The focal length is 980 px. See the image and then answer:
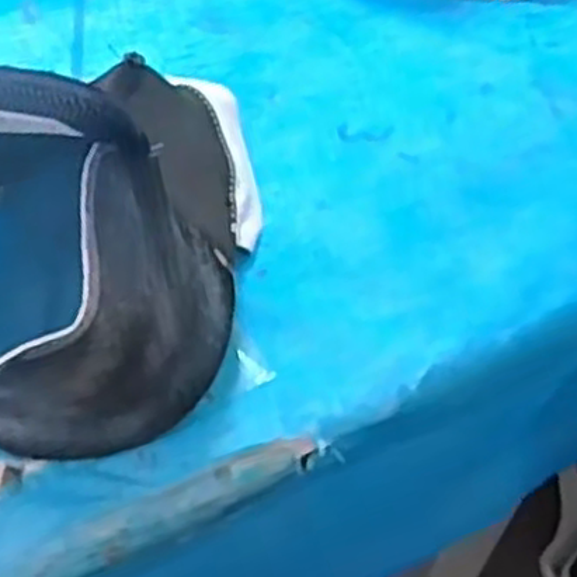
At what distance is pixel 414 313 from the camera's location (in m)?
0.565

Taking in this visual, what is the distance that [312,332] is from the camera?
21.75 inches

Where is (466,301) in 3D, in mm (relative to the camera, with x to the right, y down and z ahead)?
(102, 7, 572)

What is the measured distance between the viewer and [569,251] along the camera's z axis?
0.610m

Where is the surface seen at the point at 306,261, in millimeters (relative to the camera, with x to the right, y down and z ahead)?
(11, -16, 586)

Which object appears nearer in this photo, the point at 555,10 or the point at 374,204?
the point at 374,204

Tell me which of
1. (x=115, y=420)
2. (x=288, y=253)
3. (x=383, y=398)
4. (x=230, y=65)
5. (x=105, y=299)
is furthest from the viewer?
(x=230, y=65)

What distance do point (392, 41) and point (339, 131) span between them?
105mm

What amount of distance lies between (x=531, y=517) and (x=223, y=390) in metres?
0.898

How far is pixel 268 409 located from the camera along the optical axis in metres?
0.517

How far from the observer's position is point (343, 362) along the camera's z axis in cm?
54.2

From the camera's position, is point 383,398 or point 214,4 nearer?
point 383,398

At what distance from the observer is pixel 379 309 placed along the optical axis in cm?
56.6

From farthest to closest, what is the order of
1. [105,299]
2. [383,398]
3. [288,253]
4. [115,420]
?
[288,253]
[383,398]
[115,420]
[105,299]

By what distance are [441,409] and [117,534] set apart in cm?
19.4

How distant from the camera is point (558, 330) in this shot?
0.602m

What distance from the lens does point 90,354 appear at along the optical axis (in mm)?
419

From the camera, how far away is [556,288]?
588 millimetres

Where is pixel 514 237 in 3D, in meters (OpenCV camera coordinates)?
(0.139, -0.032, 0.613)

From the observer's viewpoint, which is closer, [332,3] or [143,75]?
[143,75]

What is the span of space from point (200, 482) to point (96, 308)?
123 millimetres

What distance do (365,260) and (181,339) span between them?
158 mm

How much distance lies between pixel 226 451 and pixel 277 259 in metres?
0.135
